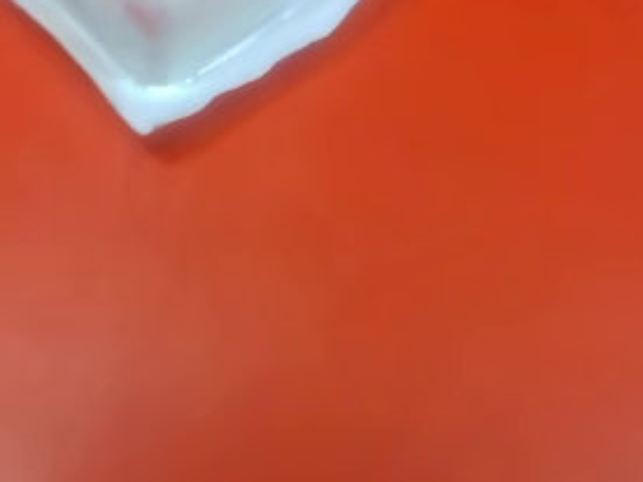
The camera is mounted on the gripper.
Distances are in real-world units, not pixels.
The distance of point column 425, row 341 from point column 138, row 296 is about 5 centimetres.
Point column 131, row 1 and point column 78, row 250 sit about 5 centimetres from each other.
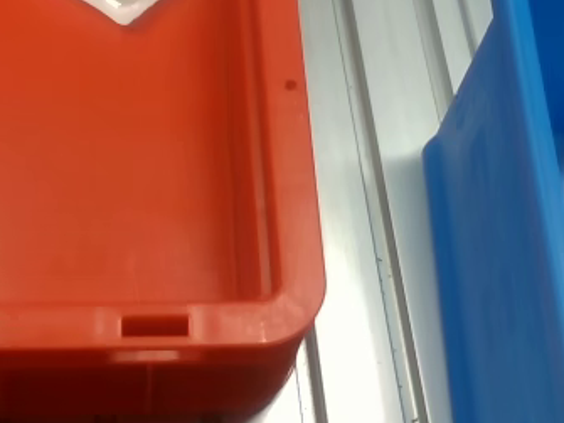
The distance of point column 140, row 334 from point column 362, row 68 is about 20 centimetres.
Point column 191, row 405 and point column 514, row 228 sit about 13 centimetres from each other.
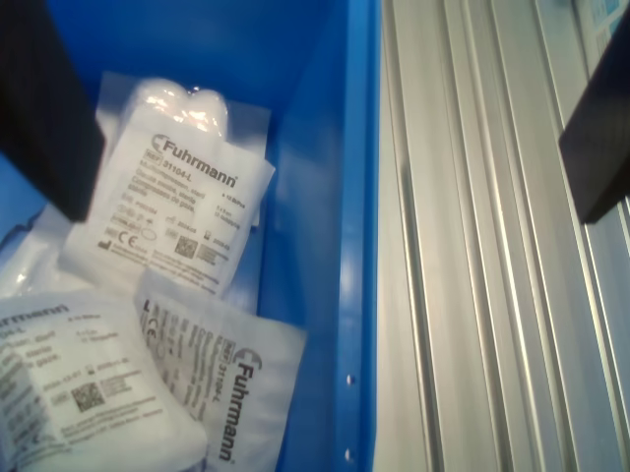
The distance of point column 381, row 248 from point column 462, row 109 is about 12 centimetres.
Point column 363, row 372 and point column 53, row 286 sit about 14 centimetres from each other.
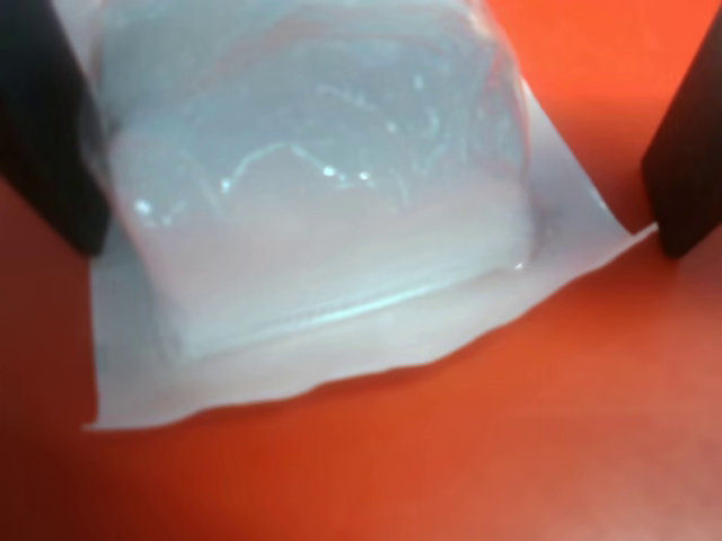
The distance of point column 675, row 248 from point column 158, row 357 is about 7 centimetres.
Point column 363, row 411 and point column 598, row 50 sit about 8 centimetres from each other.
